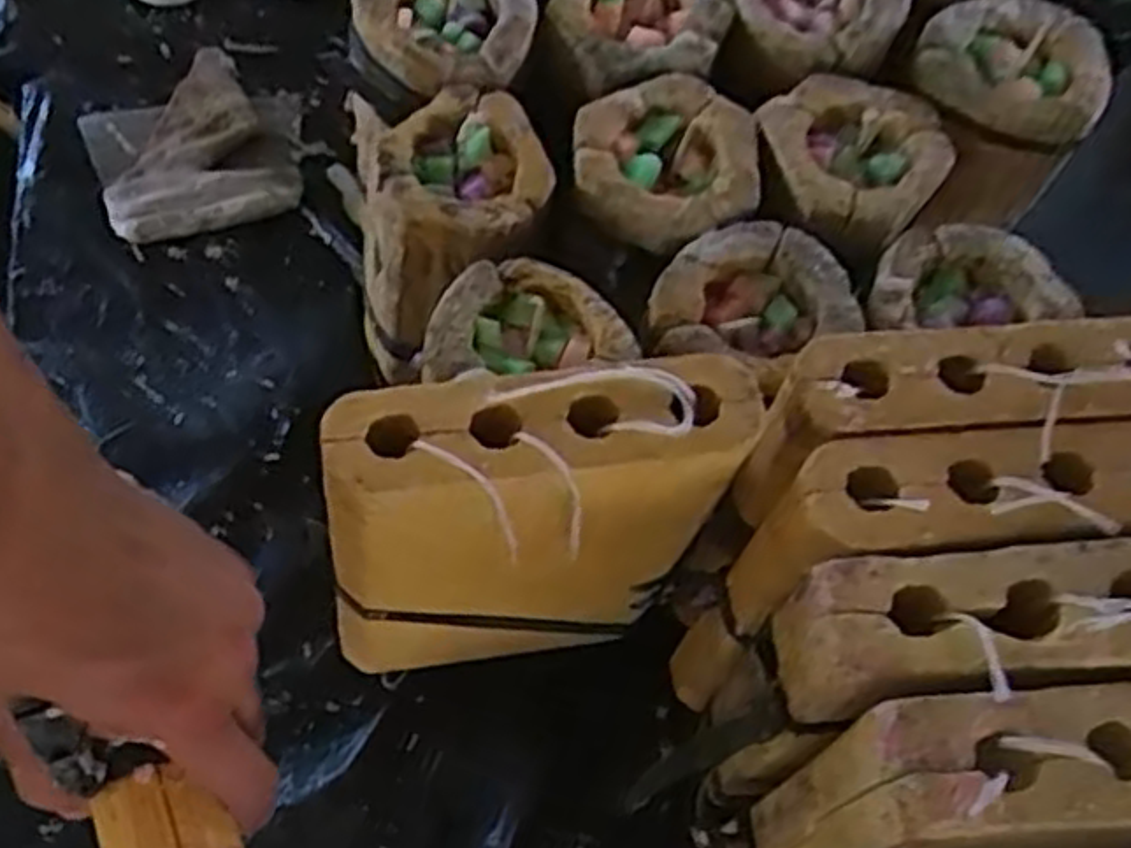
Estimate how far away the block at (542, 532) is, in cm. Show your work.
Opposite edges: (321, 479), (766, 417)
Physical span ≈ 20.0 cm
Span in the image = √((766 − 321)² + (479 − 417)²) = 449 px
Focal length ≈ 1090 px
Distance = focal length × physical span ÷ span in the image = 1090 × 20.0 ÷ 449 = 48.6 cm
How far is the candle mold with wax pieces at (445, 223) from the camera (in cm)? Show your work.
Opposite edges: (414, 112), (412, 380)
Physical span ≈ 13.9 cm
Span in the image = √((414 − 412)² + (380 − 112)²) = 268 px
Distance = focal length × physical span ÷ span in the image = 1090 × 13.9 ÷ 268 = 56.5 cm
